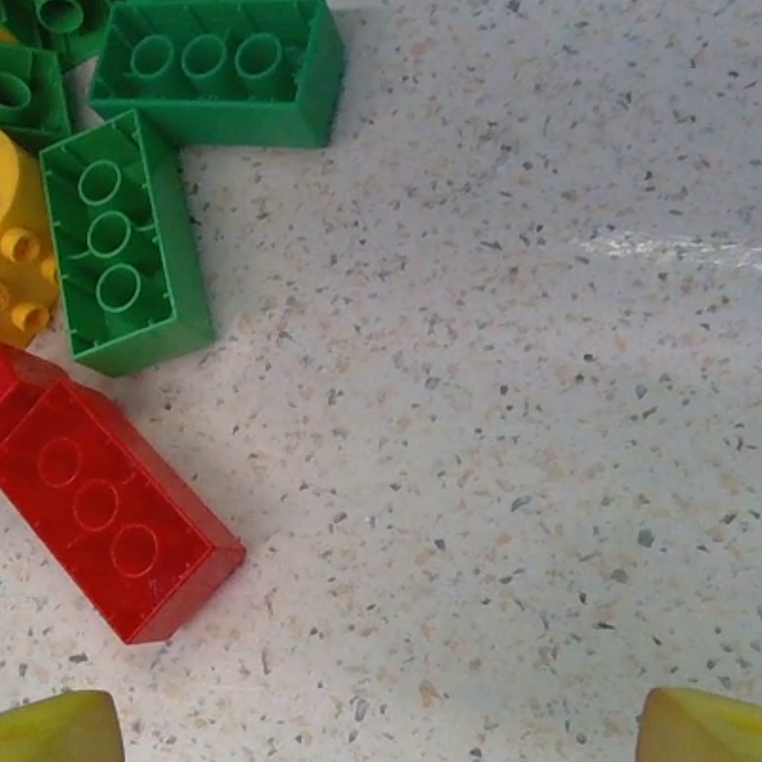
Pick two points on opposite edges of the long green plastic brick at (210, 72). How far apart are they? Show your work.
Actual span ≈ 6.8 cm
Opposite edges: (95, 72), (344, 72)
Span in pixels = 344 - 95 = 249 px
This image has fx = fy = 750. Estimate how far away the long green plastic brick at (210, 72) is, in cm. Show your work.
Distance from the camera = focal length * actual span / span in pixels = 750 * 6.8 / 249 = 20.5 cm
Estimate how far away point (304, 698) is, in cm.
18.1
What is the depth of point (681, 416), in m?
0.168
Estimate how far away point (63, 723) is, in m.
0.079
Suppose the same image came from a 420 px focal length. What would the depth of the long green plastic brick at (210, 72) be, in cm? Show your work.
Distance from the camera = focal length * actual span / span in pixels = 420 * 6.8 / 249 = 11.5 cm
